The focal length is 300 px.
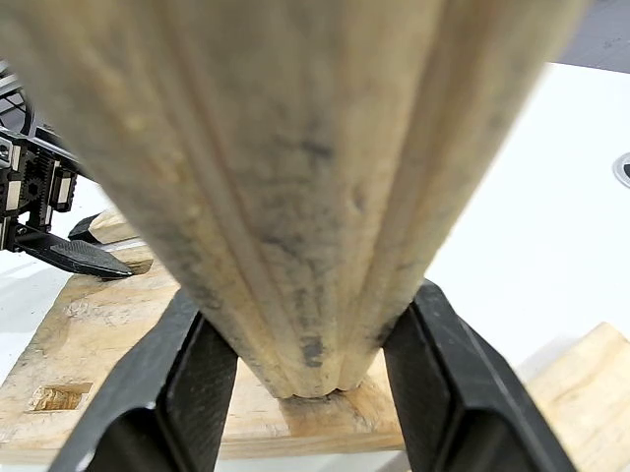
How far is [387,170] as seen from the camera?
0.039 meters

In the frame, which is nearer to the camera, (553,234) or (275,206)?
(275,206)

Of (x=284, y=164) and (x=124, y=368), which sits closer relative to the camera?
(x=284, y=164)

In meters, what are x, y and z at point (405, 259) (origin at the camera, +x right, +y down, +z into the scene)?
(0.016, 0.001, 0.051)

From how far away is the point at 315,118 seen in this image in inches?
1.27

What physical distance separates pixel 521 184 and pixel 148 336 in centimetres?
22.8

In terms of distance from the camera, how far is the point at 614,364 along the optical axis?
0.117 metres

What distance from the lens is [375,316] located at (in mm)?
63

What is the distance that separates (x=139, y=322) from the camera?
17.5 cm

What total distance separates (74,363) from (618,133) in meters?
0.374

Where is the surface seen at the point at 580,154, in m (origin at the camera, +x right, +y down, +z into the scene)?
(0.181, -0.067, 0.201)

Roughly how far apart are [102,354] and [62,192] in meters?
0.121

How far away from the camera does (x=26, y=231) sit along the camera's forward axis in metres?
0.201

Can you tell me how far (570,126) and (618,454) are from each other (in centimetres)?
22.2

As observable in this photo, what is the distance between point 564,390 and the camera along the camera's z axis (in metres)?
0.114

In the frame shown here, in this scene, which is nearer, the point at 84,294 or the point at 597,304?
the point at 597,304

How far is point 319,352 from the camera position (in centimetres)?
7.1

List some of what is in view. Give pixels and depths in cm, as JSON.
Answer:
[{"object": "board", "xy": [98, 333], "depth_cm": 17.5}, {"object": "leg", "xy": [295, 176], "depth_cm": 3.7}]
